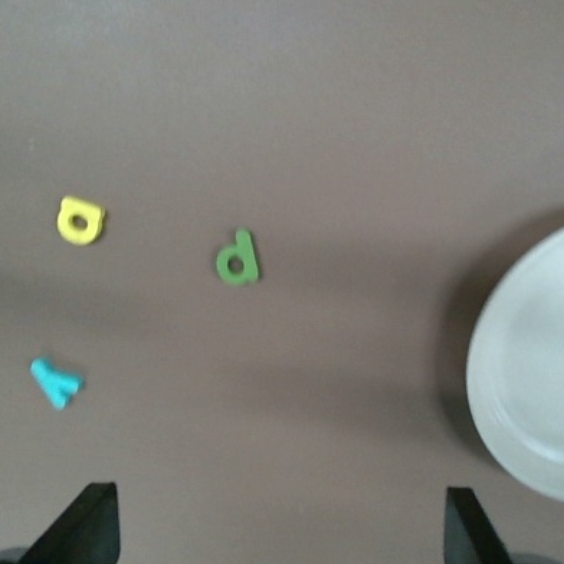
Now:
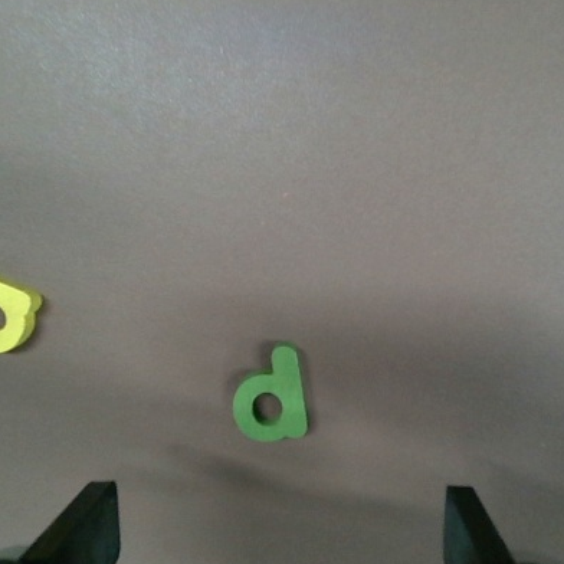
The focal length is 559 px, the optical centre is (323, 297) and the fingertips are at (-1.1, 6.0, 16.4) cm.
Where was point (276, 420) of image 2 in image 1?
[240, 272]
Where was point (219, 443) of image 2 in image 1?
[210, 287]
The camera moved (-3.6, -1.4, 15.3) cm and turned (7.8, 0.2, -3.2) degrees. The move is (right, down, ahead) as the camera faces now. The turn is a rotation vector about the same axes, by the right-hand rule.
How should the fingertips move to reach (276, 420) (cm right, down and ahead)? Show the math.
Same point in image 1: (240, 272)
Lens distortion: small
With the camera's turn undone = (240, 272) rotated by (-7.8, -0.2, 3.2) degrees = (237, 344)
Parallax in y = 344 - 420 = -76 px
Pixels from centre = 344 - 297 = 47 px
Depth = (focal length * move down - pixels from centre * move ahead) / parallax = (559 * (-1.4) - 47 * 15.3) / (-76) = (-782.6 - 719.1) / (-76) = -1501.7 / (-76) = 19.8 cm
Right of the camera = (x - centre x) * depth / focal length = (276 - 323) * 19.8 / 559 = -1.7 cm
Down from the camera = (y - centre y) * depth / focal length = (420 - 297) * 19.8 / 559 = 4.4 cm
From the fingertips = (right, down, depth) - fingertips = (-1.7, 4.4, 19.8) - (-1.1, 6.0, 16.4) = (-0.6, -1.6, 3.4) cm
If I closed now, would that point be between the fingertips? no
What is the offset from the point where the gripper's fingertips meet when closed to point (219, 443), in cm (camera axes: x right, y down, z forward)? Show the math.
Same point in image 1: (210, 287)
Lens distortion: small
With the camera's turn undone = (210, 287) rotated by (-7.8, -0.2, 3.2) degrees = (206, 357)
Parallax in y = 357 - 443 = -86 px
Pixels from centre = 357 - 297 = 60 px
Depth = (focal length * move down - pixels from centre * move ahead) / parallax = (559 * (-1.4) - 60 * 15.3) / (-86) = (-782.6 - 918) / (-86) = -1700.6 / (-86) = 19.8 cm
Right of the camera = (x - centre x) * depth / focal length = (219 - 323) * 19.8 / 559 = -3.7 cm
Down from the camera = (y - centre y) * depth / focal length = (443 - 297) * 19.8 / 559 = 5.2 cm
From the fingertips = (right, down, depth) - fingertips = (-3.7, 5.2, 19.8) - (-1.1, 6.0, 16.4) = (-2.6, -0.8, 3.4) cm
If I closed now, would that point be between the fingertips? no
